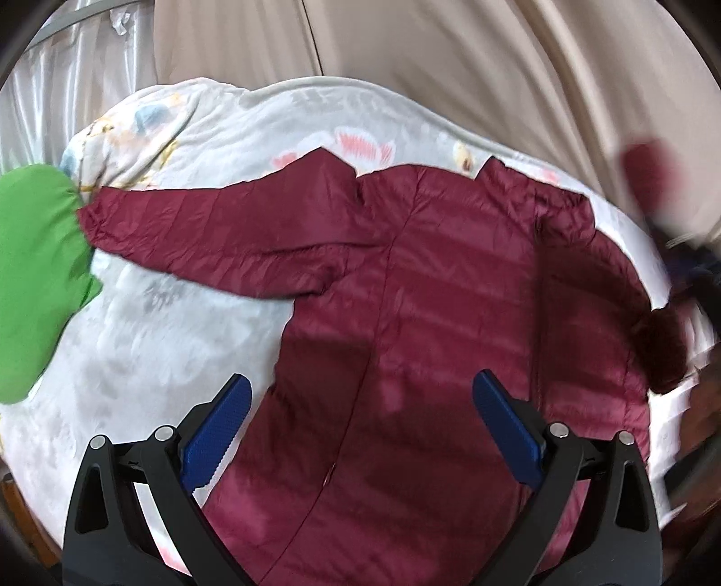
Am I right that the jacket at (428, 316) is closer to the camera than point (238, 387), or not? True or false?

false

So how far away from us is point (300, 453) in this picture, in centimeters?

18.2cm

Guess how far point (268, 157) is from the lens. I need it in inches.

14.1in

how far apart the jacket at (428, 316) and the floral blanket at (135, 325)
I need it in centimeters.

31.9cm

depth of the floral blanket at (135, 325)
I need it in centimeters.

23.6cm

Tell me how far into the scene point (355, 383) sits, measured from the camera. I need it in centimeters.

22.0cm

